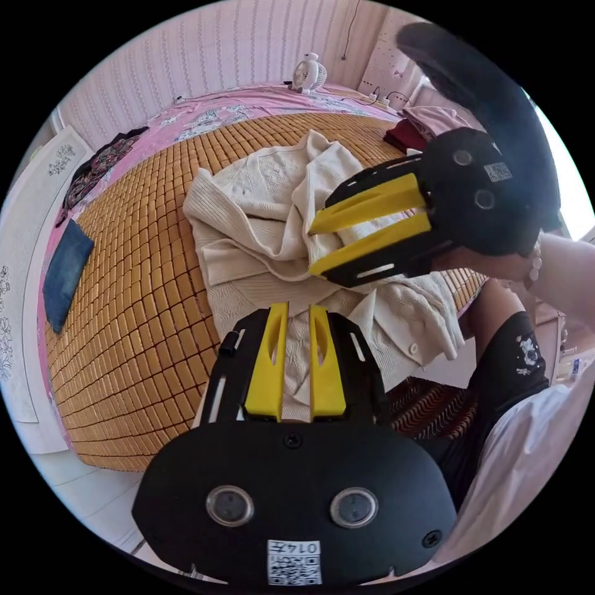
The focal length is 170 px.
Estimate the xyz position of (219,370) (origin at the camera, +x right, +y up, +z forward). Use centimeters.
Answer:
(-3.6, -3.0, 7.2)

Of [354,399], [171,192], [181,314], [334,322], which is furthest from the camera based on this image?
[171,192]

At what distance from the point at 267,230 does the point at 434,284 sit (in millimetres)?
321

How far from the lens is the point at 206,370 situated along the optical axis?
0.737 ft

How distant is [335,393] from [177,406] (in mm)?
277

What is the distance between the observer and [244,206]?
28.2 centimetres

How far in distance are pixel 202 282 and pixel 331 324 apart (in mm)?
234

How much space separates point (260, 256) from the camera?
24.7cm

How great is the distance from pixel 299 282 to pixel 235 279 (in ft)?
0.31

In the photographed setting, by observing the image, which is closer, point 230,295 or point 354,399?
point 354,399

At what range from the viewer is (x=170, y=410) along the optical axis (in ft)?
0.67

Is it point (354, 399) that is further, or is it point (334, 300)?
point (334, 300)

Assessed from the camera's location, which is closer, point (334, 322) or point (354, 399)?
point (354, 399)

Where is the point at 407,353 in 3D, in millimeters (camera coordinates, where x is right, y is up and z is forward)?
(176, -79, 246)

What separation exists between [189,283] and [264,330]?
229mm

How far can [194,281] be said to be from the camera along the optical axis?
0.25m

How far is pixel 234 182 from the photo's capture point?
0.30 meters

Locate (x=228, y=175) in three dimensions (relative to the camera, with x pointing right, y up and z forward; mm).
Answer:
(-158, 289, 310)

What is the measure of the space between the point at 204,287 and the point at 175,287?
0.06 metres

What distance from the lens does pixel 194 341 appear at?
232 millimetres

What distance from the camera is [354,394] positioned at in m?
0.07

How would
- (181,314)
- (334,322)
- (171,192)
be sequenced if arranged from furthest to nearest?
(171,192), (181,314), (334,322)

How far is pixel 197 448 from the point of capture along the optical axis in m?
0.04
